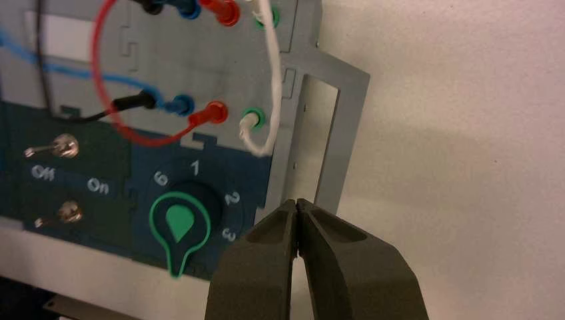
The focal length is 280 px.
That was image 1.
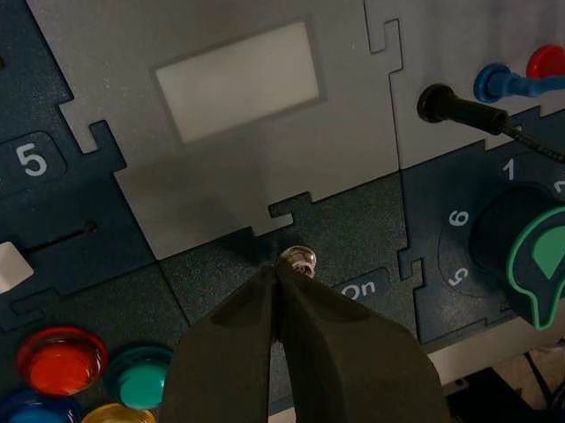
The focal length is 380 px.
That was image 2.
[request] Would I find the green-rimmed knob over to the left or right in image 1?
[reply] left
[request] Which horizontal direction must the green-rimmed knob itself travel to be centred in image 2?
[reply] left
